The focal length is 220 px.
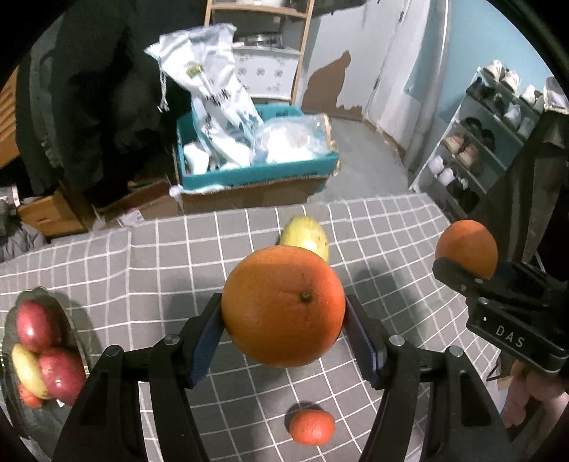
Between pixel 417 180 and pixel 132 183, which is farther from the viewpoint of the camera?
pixel 417 180

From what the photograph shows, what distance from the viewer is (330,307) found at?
0.301ft

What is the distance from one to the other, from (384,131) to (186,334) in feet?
6.183

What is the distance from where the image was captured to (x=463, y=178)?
2.567 ft

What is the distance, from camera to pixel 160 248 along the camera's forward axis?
0.241 metres

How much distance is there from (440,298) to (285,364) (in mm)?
337

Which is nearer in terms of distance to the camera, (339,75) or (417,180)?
(417,180)

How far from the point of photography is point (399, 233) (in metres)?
0.351

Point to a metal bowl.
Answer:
[64,326]

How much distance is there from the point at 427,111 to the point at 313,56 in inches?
32.59

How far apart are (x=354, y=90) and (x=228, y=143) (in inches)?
58.51

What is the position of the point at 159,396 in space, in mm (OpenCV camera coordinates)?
(-36, 46, 44)

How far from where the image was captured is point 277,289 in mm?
88

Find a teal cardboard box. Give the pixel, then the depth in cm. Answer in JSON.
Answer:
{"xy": [256, 174], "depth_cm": 41.3}

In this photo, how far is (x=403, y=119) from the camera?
4.221ft

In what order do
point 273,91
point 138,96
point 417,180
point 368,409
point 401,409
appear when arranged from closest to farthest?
1. point 401,409
2. point 368,409
3. point 138,96
4. point 273,91
5. point 417,180

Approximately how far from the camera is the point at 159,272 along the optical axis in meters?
0.227

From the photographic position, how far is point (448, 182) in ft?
2.788

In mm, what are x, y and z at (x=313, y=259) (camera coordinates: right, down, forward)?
(14, 10, 103)

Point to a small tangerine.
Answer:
(312, 426)

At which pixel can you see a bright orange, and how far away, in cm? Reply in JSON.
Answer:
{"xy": [283, 311], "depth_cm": 8.4}

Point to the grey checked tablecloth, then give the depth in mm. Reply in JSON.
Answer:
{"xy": [178, 267], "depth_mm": 239}
